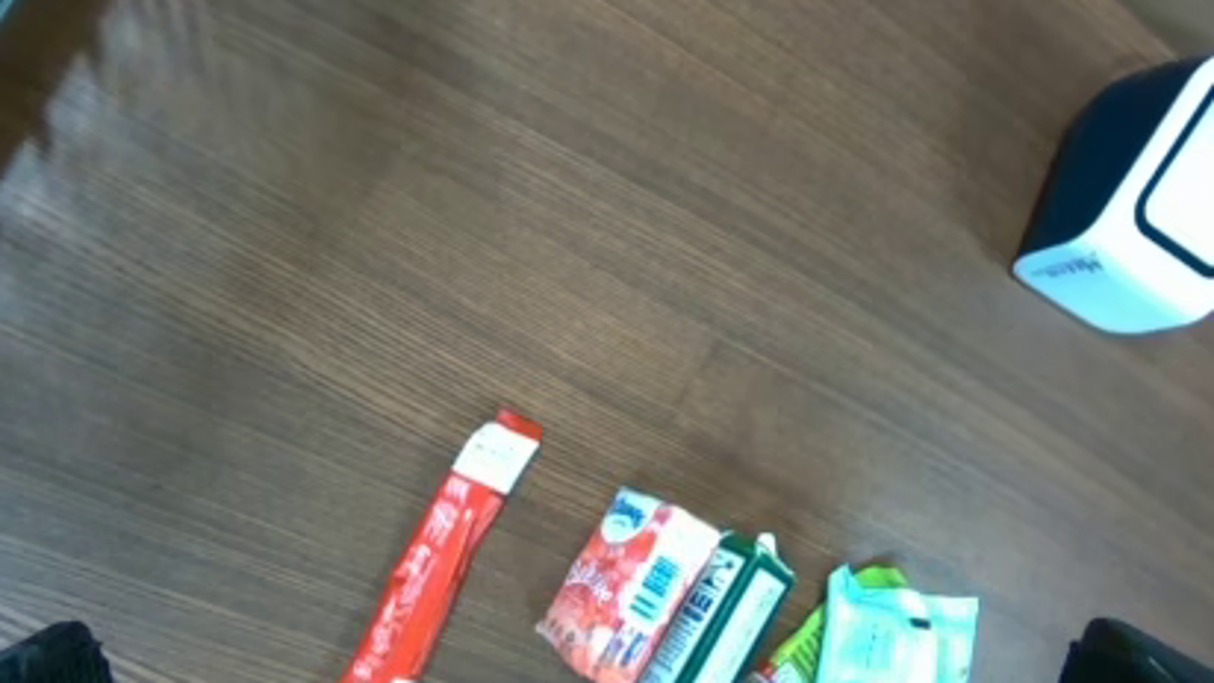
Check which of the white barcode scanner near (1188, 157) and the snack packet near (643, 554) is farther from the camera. The white barcode scanner
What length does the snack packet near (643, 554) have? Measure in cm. 7.2 centimetres
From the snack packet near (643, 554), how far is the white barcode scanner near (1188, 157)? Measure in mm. 310 millimetres
